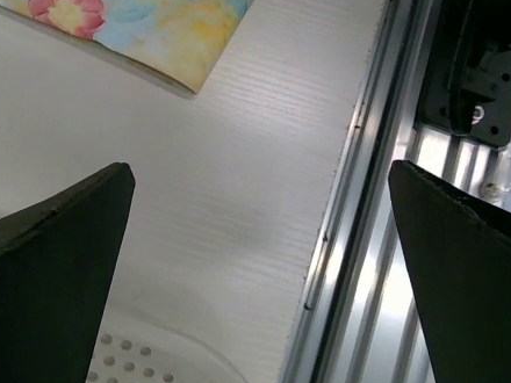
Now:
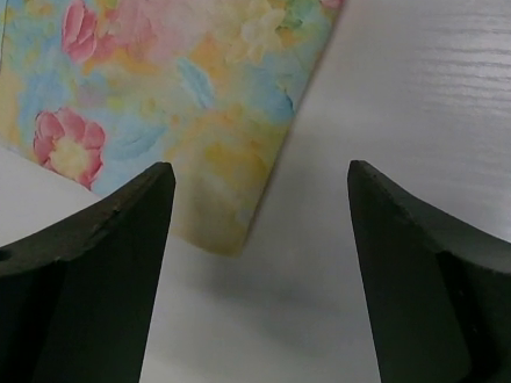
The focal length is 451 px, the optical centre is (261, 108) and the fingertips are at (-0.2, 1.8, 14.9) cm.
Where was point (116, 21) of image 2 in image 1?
out of view
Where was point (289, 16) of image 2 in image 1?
out of view
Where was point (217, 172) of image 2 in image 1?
[200, 37]
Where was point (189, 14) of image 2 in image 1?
out of view
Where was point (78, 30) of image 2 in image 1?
out of view
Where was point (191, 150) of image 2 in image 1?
[179, 22]
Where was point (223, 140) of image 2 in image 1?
[206, 20]
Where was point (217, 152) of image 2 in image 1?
[201, 26]
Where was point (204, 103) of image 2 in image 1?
out of view
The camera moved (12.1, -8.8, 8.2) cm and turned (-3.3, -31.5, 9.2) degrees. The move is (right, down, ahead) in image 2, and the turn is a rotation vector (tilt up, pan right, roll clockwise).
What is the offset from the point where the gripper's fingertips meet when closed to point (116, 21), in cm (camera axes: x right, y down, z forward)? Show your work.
In image 1: out of view, so can't triangulate
Estimated depth ≈ 19.8 cm
Right of the camera = (x − centre x) × depth ÷ focal length = (116 − 261) × 19.8 ÷ 451 = -6.4 cm
Down from the camera = (y − centre y) × depth ÷ focal length = (21 − 108) × 19.8 ÷ 451 = -3.8 cm
From the fingertips = (right, down, depth) − fingertips = (-6.4, -3.8, 19.8) − (-0.2, 1.8, 14.9) = (-6.2, -5.6, 4.9) cm
Between the fingers? no
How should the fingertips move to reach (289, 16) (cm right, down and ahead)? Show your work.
In image 1: out of view, so can't triangulate
Estimated depth ≈ 17.0 cm
Right of the camera = (x − centre x) × depth ÷ focal length = (289 − 261) × 17.0 ÷ 451 = 1.1 cm
Down from the camera = (y − centre y) × depth ÷ focal length = (16 − 108) × 17.0 ÷ 451 = -3.5 cm
From the fingertips = (right, down, depth) − fingertips = (1.1, -3.5, 17.0) − (-0.2, 1.8, 14.9) = (1.3, -5.3, 2.1) cm
Between the fingers? no
